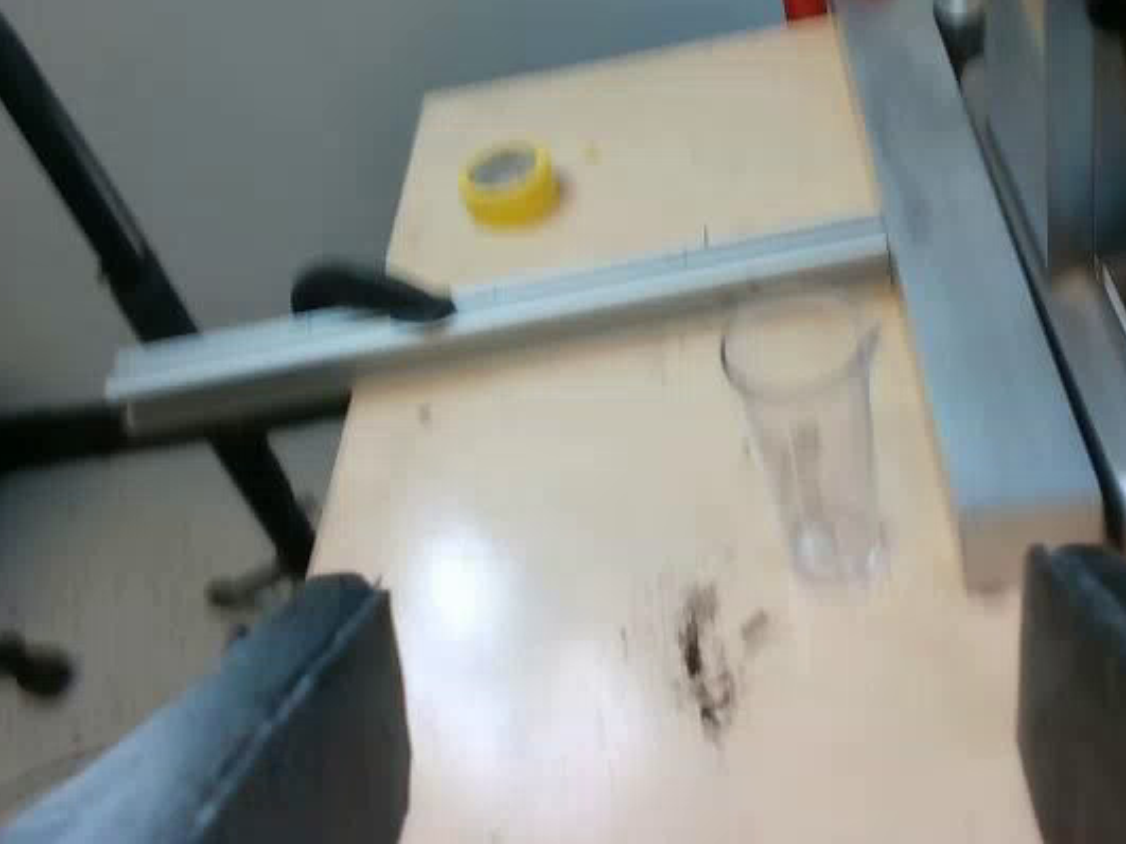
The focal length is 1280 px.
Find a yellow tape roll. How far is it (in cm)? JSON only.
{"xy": [507, 185], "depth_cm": 72.2}
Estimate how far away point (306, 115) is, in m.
1.048
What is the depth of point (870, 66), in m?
0.686
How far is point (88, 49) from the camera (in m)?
1.002
